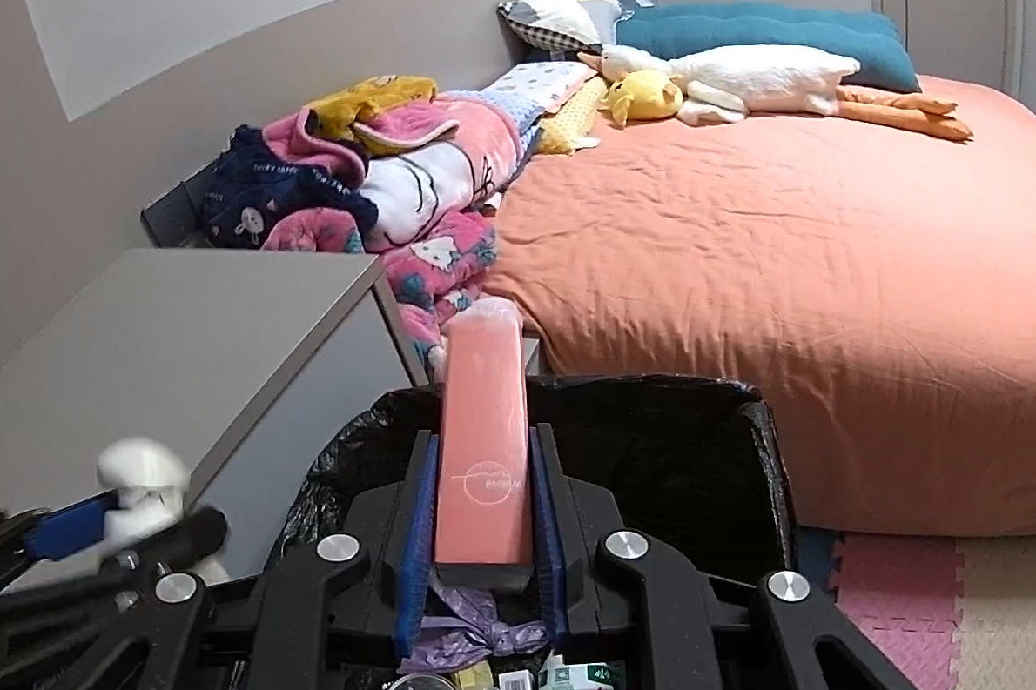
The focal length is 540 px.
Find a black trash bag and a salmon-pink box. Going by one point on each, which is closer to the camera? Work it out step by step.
Black trash bag: at (689, 462), depth: about 38.7 cm
Salmon-pink box: at (485, 489), depth: about 10.5 cm
Compare the depths: 10.5 < 38.7
Closer to the camera: salmon-pink box
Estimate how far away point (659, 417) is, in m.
0.384
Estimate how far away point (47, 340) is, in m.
0.515
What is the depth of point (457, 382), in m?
0.122
